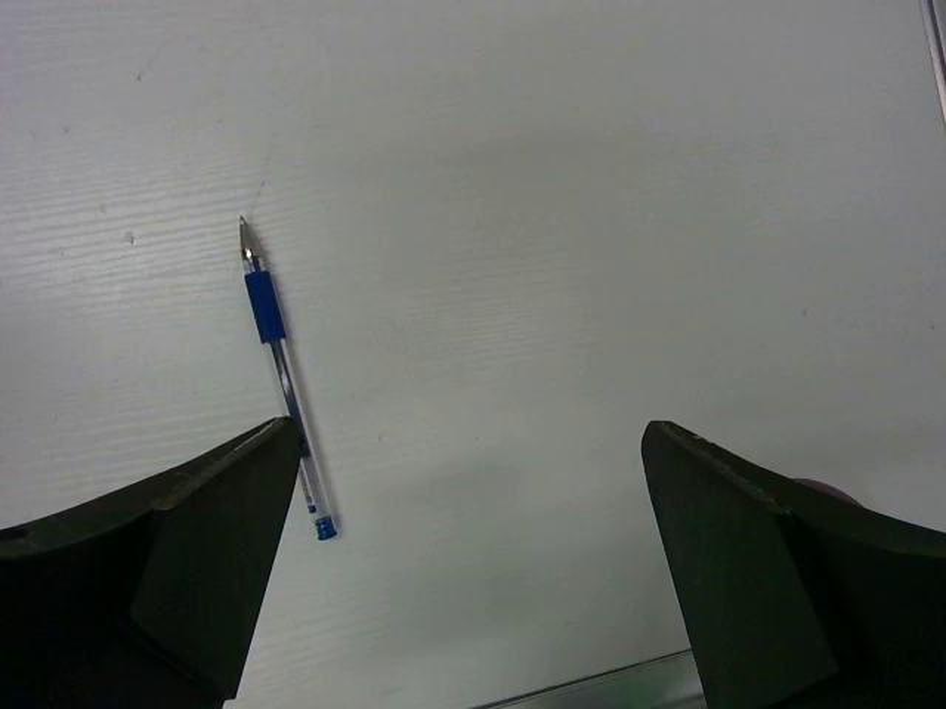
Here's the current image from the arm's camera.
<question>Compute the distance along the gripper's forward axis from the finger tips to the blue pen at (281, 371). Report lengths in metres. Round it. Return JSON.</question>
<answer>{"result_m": 0.07}</answer>
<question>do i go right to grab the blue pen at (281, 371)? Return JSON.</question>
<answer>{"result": false}</answer>
